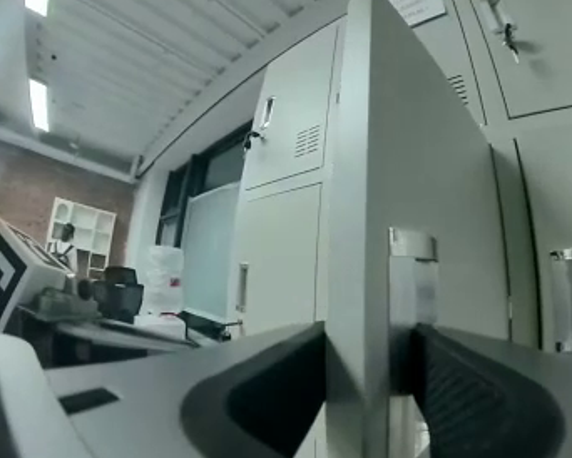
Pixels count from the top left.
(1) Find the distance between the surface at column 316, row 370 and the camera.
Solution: 0.093 metres
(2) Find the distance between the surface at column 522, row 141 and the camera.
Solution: 0.201 metres
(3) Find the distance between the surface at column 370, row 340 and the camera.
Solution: 0.085 metres
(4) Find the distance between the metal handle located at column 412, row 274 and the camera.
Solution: 0.092 metres
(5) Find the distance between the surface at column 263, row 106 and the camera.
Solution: 0.702 metres
